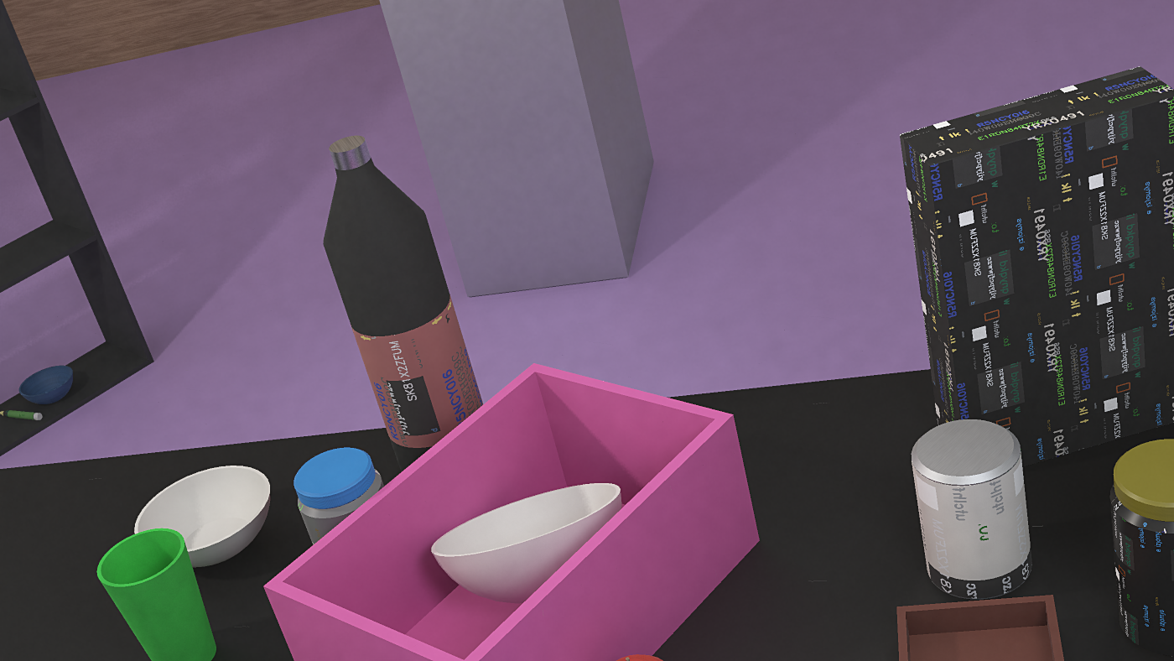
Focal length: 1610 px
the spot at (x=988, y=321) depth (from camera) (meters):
1.2
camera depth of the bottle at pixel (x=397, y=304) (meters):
1.3
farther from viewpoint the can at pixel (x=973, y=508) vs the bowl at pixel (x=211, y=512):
bowl
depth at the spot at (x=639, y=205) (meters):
3.1
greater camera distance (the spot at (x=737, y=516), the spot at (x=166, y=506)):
spot at (x=166, y=506)
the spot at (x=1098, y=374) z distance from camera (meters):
1.2
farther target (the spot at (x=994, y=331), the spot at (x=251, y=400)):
spot at (x=251, y=400)
